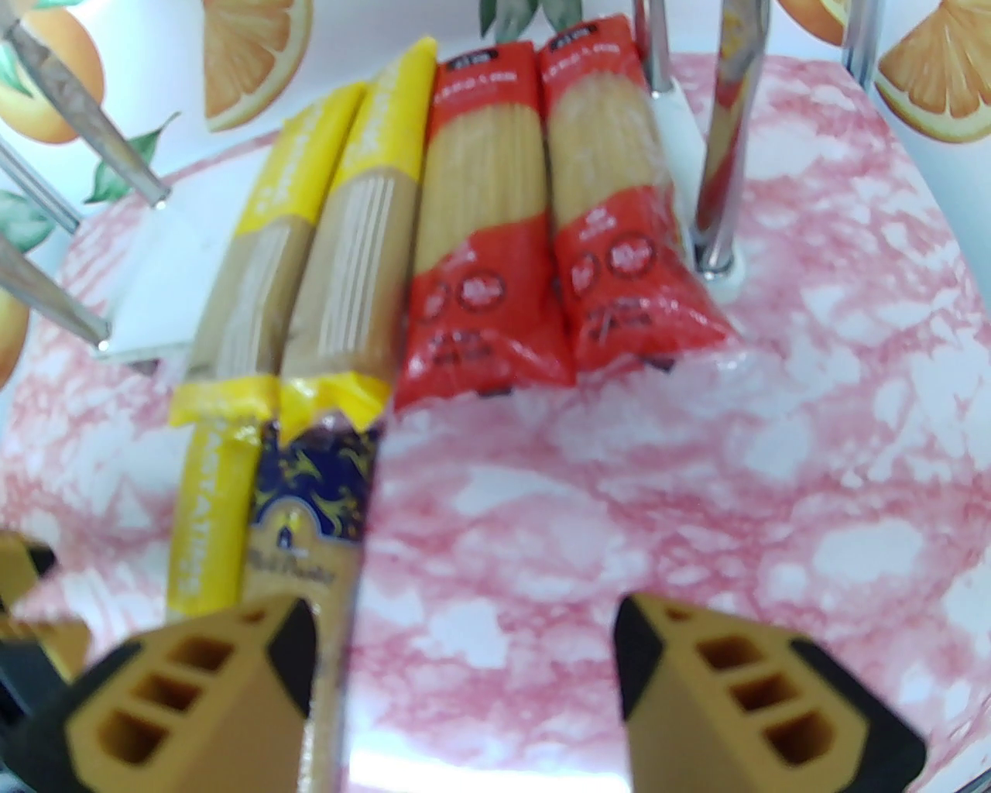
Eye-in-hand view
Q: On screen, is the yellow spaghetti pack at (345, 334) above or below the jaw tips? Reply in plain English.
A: The yellow spaghetti pack at (345, 334) appears above the jaw tips in the photo.
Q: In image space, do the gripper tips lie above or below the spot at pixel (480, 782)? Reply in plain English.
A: The gripper tips appear above the spot at pixel (480, 782) in the camera image.
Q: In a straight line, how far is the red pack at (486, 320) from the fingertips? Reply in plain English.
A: The gap is 141 millimetres.
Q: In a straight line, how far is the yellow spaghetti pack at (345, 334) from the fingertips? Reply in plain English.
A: The gap is 168 millimetres.
